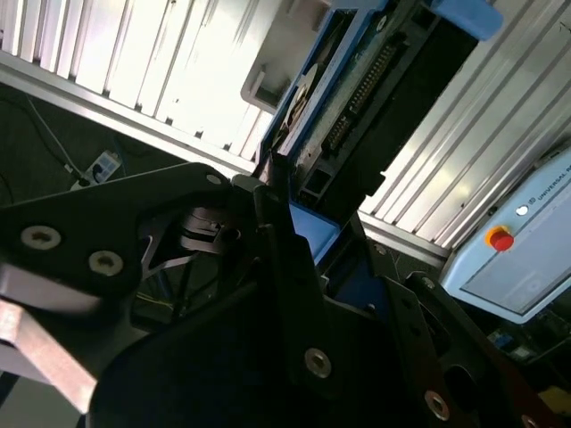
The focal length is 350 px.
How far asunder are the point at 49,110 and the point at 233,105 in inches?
44.27

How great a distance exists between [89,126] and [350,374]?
56.62 inches

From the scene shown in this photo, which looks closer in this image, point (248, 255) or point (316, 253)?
point (248, 255)

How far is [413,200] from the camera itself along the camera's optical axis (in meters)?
0.530

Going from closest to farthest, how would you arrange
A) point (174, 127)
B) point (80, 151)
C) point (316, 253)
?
point (316, 253)
point (174, 127)
point (80, 151)

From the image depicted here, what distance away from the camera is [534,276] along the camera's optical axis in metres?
0.573

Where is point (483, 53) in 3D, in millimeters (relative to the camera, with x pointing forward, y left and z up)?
(426, -242, 192)

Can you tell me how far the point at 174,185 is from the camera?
10.1 centimetres

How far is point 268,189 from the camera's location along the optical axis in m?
0.124

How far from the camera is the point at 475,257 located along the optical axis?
53.8cm

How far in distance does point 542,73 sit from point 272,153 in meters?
0.465

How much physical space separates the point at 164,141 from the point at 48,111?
3.492 ft

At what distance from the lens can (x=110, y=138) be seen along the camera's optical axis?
1.299m

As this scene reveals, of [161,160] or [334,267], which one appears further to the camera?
[161,160]

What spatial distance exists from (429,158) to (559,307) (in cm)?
187.4

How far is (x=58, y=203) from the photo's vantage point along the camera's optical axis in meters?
0.077

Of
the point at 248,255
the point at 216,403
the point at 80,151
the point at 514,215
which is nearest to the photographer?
the point at 216,403

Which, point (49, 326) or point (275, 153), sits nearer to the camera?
point (49, 326)

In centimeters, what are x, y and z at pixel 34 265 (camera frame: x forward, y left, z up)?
(6.3, 4.5, -1.0)

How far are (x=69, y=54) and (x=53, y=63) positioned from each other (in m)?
0.023

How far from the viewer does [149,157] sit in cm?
134.3

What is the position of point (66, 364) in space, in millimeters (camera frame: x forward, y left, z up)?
(63, 39, -27)

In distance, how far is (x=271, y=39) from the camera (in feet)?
1.319
